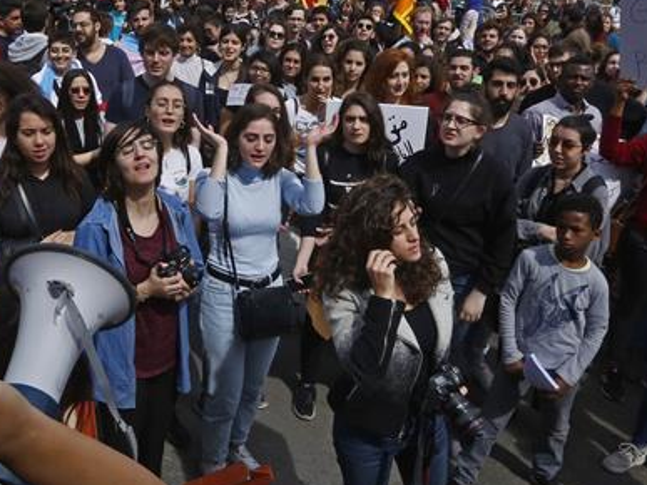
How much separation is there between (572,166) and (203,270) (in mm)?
2277

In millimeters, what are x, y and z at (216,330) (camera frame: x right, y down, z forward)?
(-552, 430, 3374)

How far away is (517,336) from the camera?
3.72 m

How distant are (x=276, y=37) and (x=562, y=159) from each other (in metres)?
4.58

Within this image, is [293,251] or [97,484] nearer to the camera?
[97,484]

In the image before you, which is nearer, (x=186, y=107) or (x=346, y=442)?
(x=346, y=442)

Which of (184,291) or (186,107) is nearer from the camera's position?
(184,291)

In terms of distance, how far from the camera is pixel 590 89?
5942 millimetres

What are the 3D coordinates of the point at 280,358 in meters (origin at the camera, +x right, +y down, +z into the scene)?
(-0.34, 0.79, 4.82)

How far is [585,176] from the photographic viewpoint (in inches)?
170

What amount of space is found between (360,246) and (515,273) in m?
1.36

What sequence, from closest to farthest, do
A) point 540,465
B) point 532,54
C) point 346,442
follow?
point 346,442 < point 540,465 < point 532,54

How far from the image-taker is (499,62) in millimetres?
4876

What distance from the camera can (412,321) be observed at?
265 cm

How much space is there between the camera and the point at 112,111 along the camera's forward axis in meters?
5.44

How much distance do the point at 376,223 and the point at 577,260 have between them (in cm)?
141

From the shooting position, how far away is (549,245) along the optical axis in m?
3.77

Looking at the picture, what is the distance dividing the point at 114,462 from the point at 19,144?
261 centimetres

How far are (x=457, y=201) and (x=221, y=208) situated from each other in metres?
1.26

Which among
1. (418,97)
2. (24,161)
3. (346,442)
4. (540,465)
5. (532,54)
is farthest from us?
(532,54)

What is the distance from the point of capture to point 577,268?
357 cm

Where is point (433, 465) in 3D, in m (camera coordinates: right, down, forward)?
(0.38, 0.81, 2.76)

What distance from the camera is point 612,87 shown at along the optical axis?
6.02 metres
